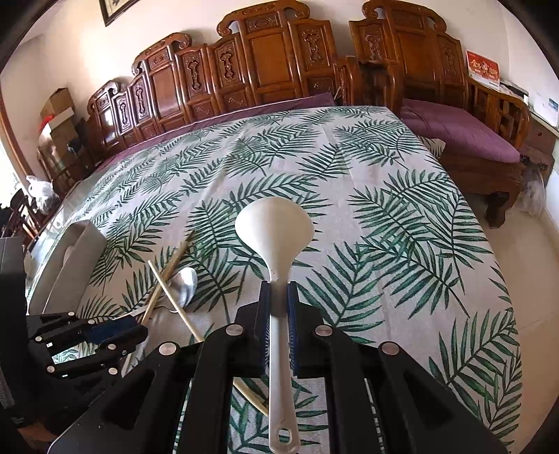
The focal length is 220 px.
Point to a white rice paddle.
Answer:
(274, 224)

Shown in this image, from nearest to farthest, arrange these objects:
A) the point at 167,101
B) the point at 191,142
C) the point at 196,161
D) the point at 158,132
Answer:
the point at 196,161 < the point at 191,142 < the point at 167,101 < the point at 158,132

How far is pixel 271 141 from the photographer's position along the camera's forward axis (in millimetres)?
379

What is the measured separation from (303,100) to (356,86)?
0.522 metres

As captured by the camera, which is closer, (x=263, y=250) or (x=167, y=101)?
(x=263, y=250)

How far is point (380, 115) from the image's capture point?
401mm

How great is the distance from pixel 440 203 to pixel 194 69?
1.386 metres

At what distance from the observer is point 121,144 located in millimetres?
1287

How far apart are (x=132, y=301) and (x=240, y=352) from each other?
207 mm

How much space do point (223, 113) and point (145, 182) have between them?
0.909 meters

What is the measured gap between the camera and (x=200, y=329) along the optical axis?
0.547ft

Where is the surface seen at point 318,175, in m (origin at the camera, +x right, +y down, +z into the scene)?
(0.054, -0.081, 0.276)

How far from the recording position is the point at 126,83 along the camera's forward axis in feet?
3.222

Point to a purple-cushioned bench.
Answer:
(465, 136)

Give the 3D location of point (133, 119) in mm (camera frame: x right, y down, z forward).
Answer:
(-1069, -862, 1154)

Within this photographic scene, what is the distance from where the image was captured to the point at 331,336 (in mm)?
71

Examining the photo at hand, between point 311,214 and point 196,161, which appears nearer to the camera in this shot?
point 311,214

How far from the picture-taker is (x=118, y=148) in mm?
1309

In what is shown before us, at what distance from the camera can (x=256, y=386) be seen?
0.128 meters
